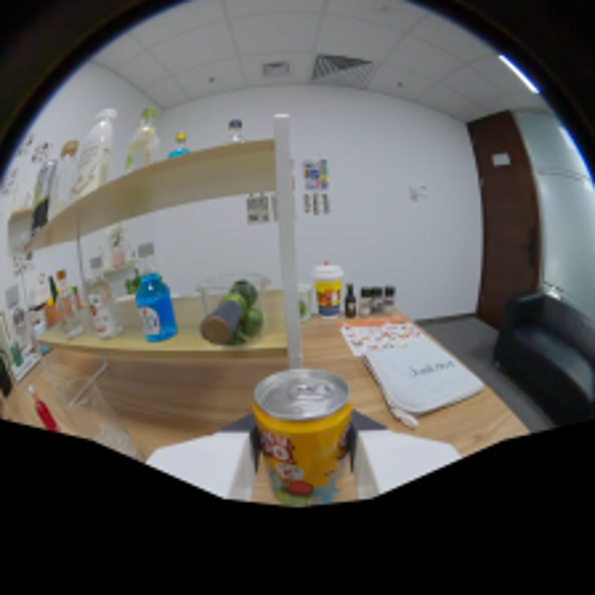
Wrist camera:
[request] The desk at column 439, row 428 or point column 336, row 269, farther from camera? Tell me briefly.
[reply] The farther one is point column 336, row 269.
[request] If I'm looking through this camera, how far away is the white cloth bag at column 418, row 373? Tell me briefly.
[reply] It's 0.348 meters away.
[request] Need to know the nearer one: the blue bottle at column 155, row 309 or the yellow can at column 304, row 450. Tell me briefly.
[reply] That would be the yellow can.
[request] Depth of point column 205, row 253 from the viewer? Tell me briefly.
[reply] It's about 1.911 meters away.
